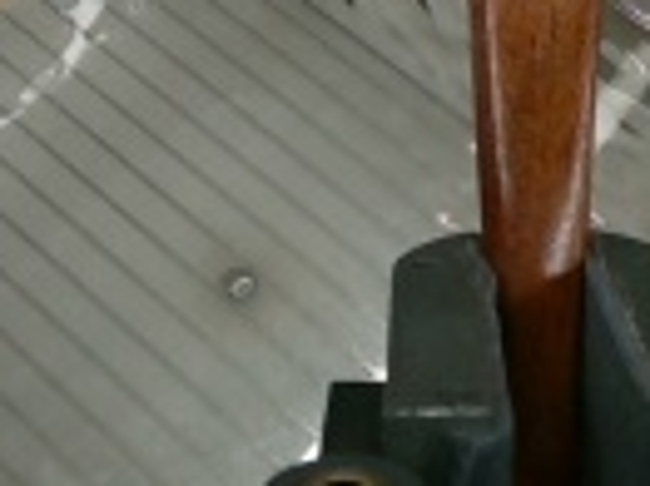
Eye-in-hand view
Input: Is the spot at <136, 190> or is the spot at <508, 61> the farther one from the camera?
Output: spot at <136, 190>
Input: Is the spot at <205, 453> or is the spot at <503, 260> the farther one from the camera?
Output: spot at <205, 453>
Input: Is the ribbed bin floor at <136, 176> or is the spot at <548, 47> the farther one from the camera?
Output: ribbed bin floor at <136, 176>
Input: Please report the distance between the lens and the spot at <349, 156>. In inches, please. Digits only.
Output: 11.0
Input: Guess how far the spot at <300, 61> is from the lens. In inches, please. Digits only.
Output: 11.5
